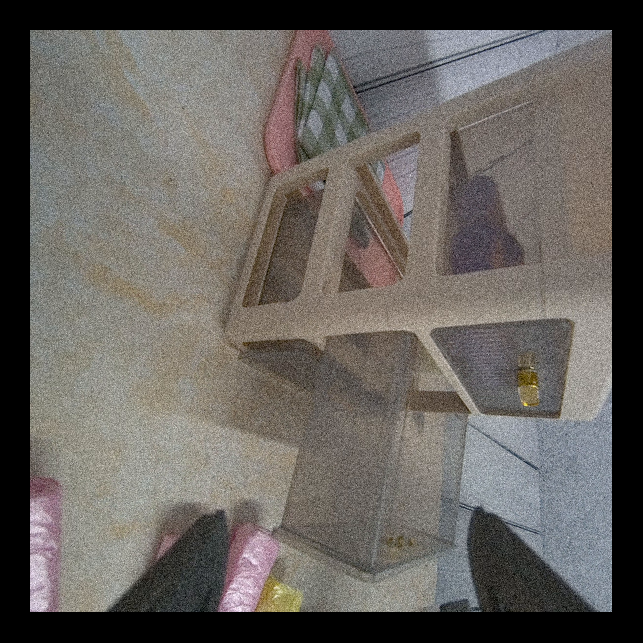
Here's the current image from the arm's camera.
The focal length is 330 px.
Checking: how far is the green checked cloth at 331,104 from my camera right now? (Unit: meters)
0.383m.
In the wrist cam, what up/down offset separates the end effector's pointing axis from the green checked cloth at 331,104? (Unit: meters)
Up by 0.143m.
